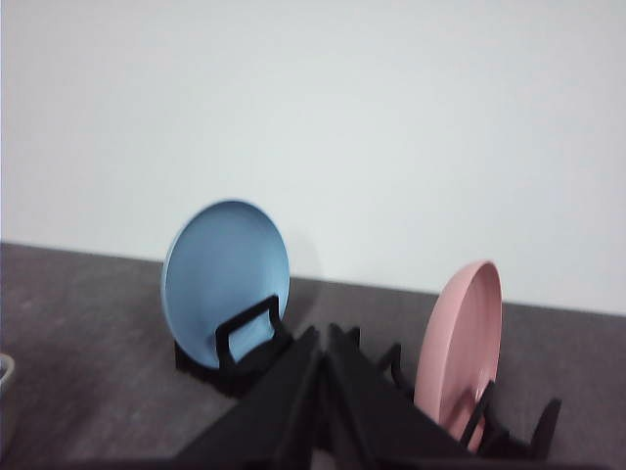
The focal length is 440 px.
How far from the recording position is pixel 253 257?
59.1cm

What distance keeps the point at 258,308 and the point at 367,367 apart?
46.7 centimetres

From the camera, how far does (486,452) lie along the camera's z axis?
41.9 centimetres

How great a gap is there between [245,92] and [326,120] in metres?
0.14

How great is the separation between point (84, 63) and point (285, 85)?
0.35 meters

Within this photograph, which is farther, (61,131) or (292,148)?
(61,131)

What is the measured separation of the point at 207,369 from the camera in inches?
20.44

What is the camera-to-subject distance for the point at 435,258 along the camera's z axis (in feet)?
2.50

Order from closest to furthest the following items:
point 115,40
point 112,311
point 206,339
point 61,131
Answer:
point 206,339
point 112,311
point 115,40
point 61,131

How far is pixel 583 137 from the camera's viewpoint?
66.2 cm

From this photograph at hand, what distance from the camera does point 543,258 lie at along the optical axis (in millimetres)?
729

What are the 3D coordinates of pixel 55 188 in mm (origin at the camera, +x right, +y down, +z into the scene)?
(-499, -85, 834)

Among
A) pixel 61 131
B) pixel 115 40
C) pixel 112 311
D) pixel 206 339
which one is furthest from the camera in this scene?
pixel 61 131

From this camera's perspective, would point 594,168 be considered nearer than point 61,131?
Yes

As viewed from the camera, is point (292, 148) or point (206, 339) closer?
point (206, 339)

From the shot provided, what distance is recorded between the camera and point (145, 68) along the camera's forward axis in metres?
0.73

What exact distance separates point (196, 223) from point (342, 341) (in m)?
0.42

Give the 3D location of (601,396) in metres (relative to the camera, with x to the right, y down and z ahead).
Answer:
(0.343, 0.199, 0.544)

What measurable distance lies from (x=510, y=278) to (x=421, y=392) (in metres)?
0.49

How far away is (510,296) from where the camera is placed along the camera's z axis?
2.495 ft

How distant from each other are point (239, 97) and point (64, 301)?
41.9 centimetres

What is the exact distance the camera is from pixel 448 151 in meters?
0.70

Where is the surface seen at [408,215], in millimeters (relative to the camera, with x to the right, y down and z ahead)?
(146, -30, 742)
